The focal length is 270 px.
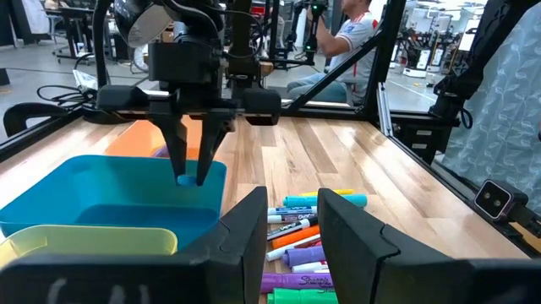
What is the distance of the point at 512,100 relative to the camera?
8.096 feet

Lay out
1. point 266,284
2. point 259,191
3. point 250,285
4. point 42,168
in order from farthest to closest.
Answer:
point 42,168
point 266,284
point 259,191
point 250,285

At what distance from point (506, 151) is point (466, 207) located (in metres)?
2.883

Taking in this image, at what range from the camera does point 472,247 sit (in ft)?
1.116

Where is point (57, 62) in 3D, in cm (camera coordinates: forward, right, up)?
(467.1, -371.7, 160.1)

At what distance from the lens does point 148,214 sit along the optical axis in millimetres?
350

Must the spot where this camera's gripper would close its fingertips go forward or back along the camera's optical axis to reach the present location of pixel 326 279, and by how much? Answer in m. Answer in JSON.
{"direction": "forward", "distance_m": 0.138}

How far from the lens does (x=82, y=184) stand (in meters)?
0.345

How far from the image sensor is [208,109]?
0.894 feet

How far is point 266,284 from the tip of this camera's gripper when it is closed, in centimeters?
16.6

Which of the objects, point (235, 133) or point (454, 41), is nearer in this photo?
point (235, 133)

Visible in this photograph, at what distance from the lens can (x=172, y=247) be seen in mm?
216

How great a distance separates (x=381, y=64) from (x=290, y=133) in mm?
336

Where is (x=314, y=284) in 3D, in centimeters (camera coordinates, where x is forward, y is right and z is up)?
(24.6, 3.8, -11.6)

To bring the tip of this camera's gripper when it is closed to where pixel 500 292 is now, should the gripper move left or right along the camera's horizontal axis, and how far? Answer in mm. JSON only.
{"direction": "right", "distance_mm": 21}

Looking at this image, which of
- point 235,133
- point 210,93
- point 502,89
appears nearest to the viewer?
point 210,93

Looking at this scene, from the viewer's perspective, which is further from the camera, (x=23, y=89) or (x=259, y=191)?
(x=23, y=89)

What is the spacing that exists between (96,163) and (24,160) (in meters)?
0.208

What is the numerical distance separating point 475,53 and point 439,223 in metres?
0.599

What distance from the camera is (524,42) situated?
2313mm

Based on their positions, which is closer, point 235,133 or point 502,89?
point 235,133

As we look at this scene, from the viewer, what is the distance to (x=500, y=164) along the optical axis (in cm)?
265.4

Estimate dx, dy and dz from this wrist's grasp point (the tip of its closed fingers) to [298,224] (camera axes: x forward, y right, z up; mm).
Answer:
(221, 22, -64)

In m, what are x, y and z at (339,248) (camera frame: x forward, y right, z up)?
(0.082, 0.020, -0.028)

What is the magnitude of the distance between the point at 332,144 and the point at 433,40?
13.822 feet

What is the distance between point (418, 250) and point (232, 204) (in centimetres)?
33.6

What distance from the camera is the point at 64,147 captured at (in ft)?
1.598
